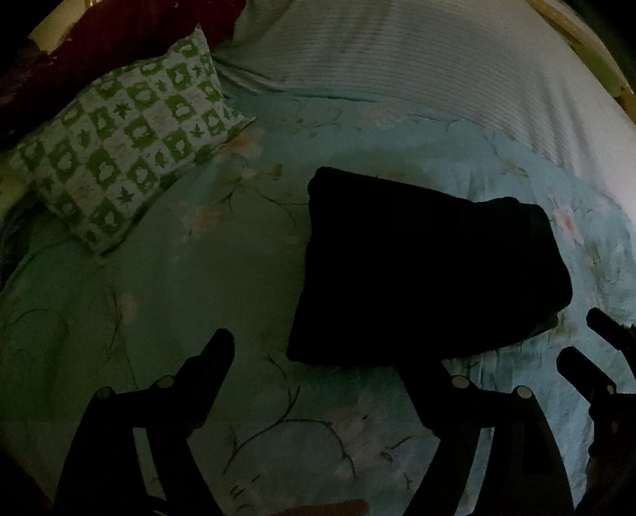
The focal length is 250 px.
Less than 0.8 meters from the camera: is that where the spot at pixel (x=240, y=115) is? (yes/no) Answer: yes
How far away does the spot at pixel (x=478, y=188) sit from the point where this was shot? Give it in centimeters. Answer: Estimated at 26.6 centimeters.
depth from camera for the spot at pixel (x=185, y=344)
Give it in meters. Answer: Somewhere near 0.182 meters.
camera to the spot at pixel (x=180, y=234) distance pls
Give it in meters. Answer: I'd say 0.242 meters.
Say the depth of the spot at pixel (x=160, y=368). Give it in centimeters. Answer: It's 16.6 centimeters away.
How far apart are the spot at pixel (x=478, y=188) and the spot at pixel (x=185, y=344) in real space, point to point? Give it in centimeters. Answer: Around 38.4 centimeters.
